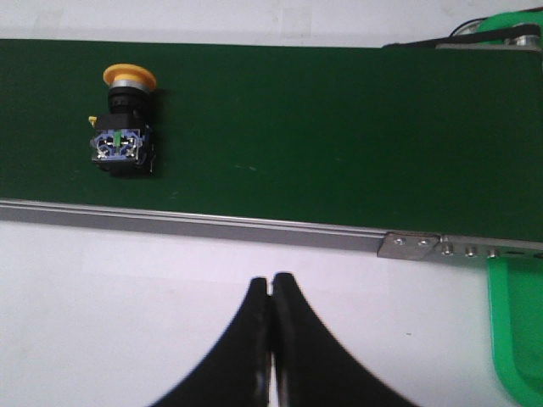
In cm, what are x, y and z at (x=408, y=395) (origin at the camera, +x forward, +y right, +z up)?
(30.6, 10.2, -14.7)

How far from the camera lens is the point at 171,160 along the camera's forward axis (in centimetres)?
31.7

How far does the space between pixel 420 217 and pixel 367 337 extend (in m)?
0.107

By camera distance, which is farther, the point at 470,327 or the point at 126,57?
the point at 126,57

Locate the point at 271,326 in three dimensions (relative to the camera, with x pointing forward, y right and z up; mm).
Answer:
(89, 1, -28)

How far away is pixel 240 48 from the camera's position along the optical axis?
0.345 meters

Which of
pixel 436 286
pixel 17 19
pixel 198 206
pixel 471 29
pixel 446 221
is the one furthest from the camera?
pixel 17 19

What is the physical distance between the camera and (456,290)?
33.1 centimetres

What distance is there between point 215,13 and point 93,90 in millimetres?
179

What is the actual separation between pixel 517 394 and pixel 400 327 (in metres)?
0.083

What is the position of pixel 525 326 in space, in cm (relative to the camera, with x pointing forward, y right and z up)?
(31.4, 19.2, -9.9)

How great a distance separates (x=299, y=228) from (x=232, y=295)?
3.68 inches

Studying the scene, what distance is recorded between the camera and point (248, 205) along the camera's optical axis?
298 millimetres

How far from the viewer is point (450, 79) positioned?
0.316 m

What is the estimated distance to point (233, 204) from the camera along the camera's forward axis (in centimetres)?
29.9

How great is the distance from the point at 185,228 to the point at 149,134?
0.098 m

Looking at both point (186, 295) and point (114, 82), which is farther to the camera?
point (186, 295)

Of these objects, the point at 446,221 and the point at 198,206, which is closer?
the point at 446,221

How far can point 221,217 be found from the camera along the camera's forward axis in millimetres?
298

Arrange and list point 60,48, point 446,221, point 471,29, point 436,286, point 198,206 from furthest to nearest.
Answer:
point 471,29 → point 60,48 → point 436,286 → point 198,206 → point 446,221

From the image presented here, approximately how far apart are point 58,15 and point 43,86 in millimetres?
171

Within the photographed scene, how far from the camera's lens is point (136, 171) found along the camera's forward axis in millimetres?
309

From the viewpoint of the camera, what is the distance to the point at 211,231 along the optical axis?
0.370 meters
